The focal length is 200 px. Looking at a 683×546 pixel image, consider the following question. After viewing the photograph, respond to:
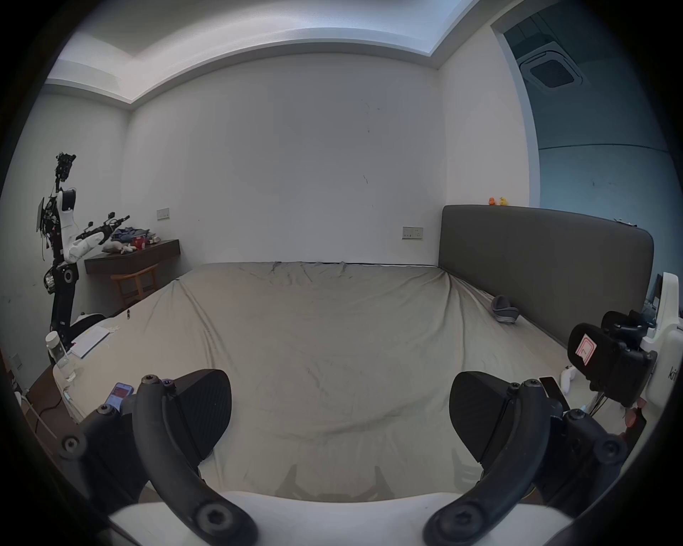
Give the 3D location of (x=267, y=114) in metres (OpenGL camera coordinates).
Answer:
(-0.576, 1.245, -1.186)

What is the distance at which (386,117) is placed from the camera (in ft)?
4.107

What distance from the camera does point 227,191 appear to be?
1.353m

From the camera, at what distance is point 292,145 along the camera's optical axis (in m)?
1.288

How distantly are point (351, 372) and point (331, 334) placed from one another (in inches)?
7.50

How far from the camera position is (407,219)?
150.5cm

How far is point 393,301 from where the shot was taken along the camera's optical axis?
36.00 inches

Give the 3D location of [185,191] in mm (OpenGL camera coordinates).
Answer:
(-1343, 710, -1307)

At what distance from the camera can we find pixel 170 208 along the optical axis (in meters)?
1.334

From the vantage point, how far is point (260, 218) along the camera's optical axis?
1439 mm

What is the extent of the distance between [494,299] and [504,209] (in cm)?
47.1

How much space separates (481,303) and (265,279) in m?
1.211

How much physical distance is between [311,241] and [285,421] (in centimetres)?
130.7

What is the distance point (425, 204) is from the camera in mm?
1470

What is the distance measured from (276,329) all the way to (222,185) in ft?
4.352

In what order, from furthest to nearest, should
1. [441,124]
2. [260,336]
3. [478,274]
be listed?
[441,124]
[478,274]
[260,336]

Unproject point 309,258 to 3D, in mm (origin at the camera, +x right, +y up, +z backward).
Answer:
(-252, 116, -1553)

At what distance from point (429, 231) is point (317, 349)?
1.368m

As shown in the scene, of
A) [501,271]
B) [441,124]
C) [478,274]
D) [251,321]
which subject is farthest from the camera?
[441,124]

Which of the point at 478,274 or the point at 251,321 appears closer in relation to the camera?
the point at 251,321

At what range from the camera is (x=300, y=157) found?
4.340 feet

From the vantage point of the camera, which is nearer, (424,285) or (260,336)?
(260,336)
